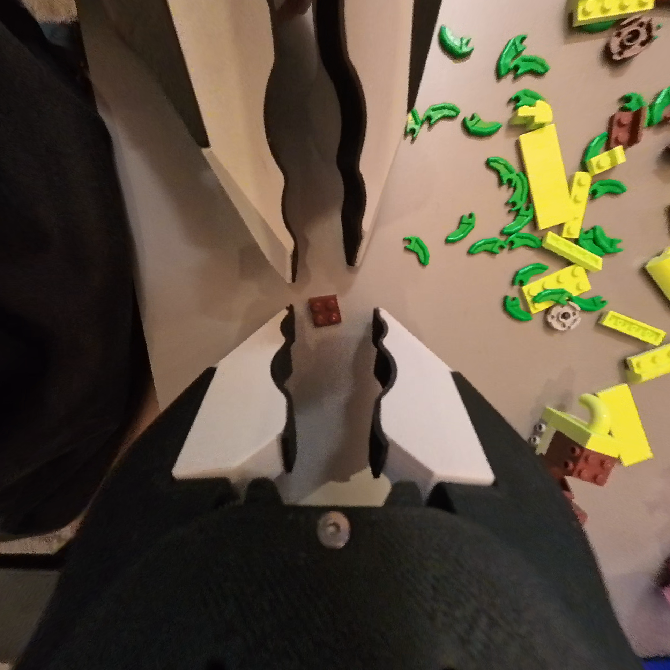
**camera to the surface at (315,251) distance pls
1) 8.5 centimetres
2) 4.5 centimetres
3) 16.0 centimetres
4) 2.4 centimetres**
3

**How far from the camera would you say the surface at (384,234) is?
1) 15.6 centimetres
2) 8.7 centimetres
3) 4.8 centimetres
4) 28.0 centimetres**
1

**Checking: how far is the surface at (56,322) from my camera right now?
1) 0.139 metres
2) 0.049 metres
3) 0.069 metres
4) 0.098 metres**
1

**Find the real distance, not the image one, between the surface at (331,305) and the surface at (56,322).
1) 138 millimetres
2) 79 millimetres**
1

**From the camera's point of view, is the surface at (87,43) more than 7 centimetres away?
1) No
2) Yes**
2

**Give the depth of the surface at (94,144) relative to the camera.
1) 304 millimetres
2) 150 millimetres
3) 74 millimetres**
2

